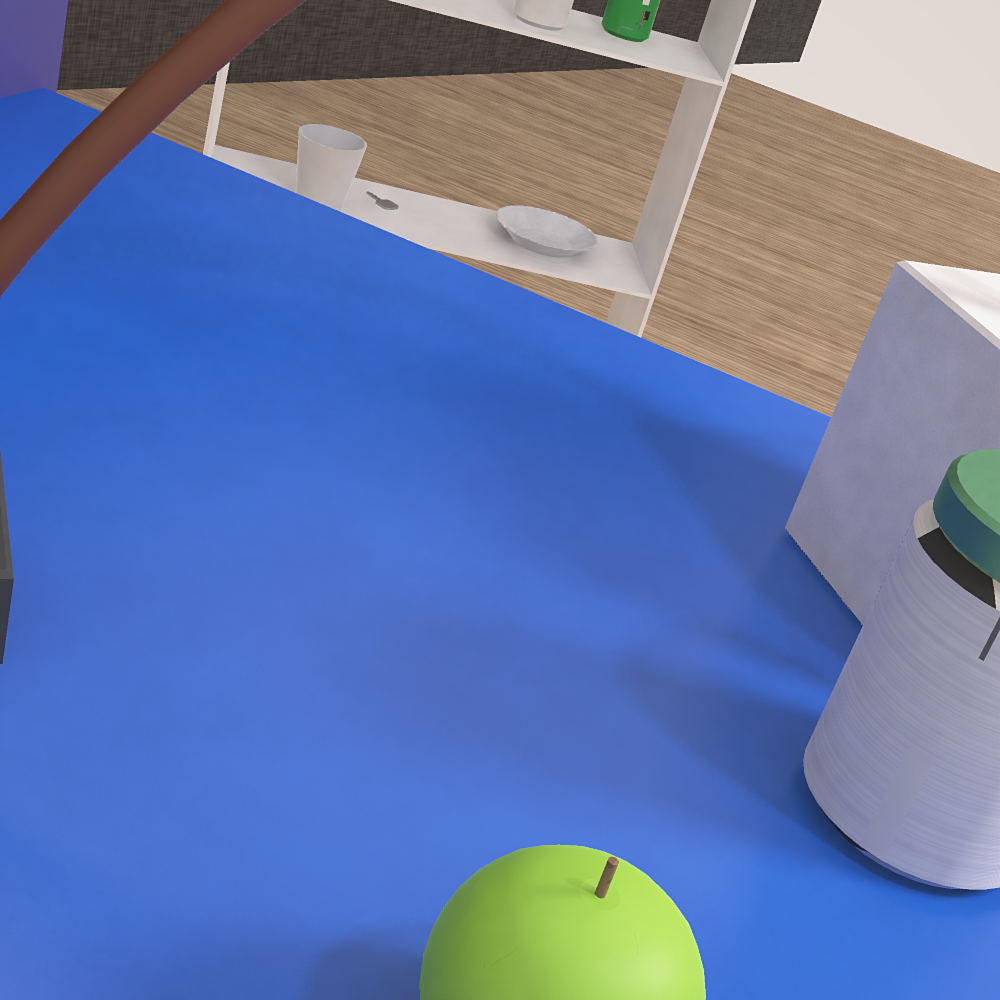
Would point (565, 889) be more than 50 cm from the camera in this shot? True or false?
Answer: False
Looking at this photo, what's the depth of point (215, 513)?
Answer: About 54.6 cm
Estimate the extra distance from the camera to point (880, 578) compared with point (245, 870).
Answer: About 18.2 cm
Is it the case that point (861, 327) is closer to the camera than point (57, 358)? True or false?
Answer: False
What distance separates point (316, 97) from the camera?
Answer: About 352.0 cm
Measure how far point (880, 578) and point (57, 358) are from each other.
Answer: About 32.9 cm
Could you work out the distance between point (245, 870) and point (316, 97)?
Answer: About 329.2 cm
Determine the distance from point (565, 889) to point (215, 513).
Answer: About 24.7 cm
